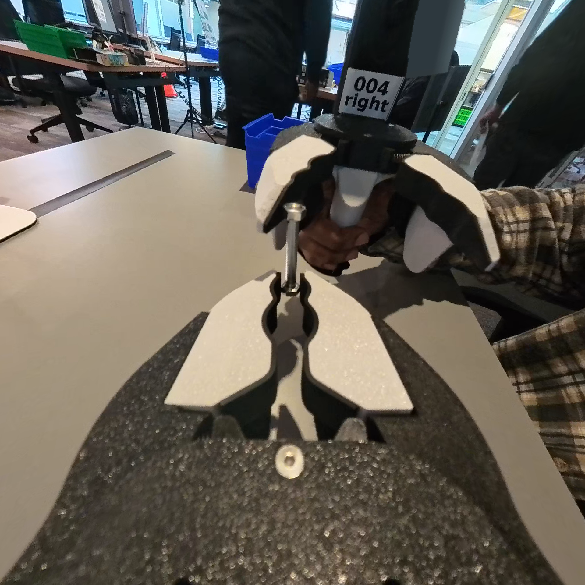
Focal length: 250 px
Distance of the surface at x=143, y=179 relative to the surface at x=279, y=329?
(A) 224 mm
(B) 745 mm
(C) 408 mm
C

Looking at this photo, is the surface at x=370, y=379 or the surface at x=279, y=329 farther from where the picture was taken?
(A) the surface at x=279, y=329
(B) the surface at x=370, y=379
A

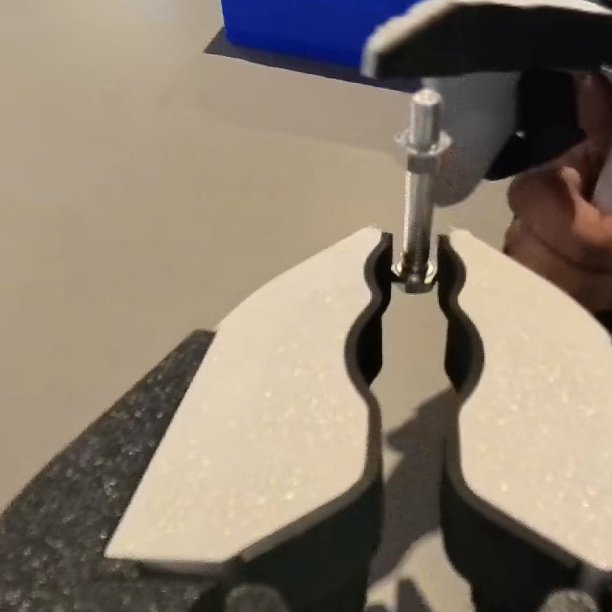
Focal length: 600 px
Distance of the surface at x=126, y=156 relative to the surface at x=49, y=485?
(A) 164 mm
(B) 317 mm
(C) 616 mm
B

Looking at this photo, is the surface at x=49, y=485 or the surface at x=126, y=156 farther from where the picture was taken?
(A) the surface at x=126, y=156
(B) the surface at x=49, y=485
A

